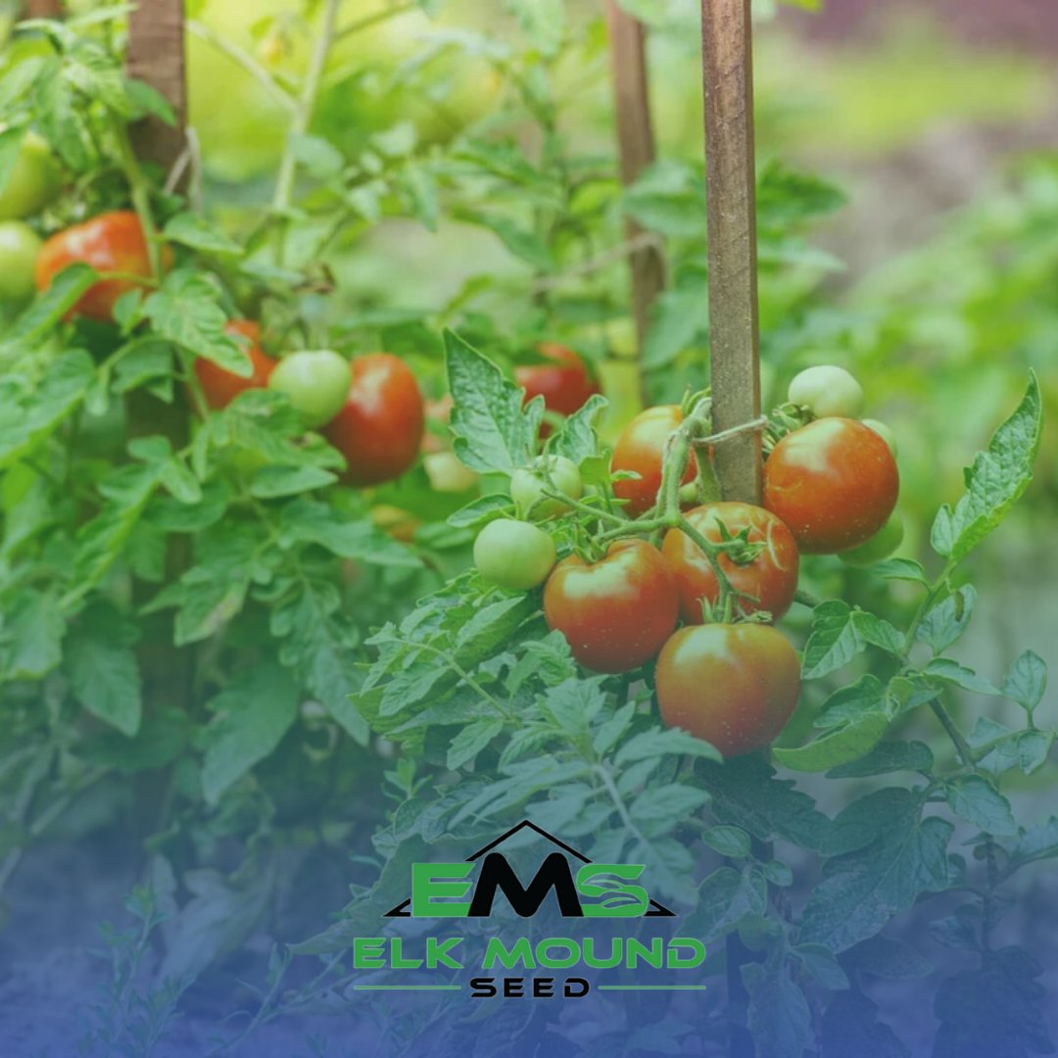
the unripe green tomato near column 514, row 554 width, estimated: 4.0 centimeters
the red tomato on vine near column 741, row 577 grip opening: 6.7 centimeters
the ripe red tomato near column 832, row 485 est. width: 6.7 centimeters
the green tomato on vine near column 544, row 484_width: 3.6 centimeters
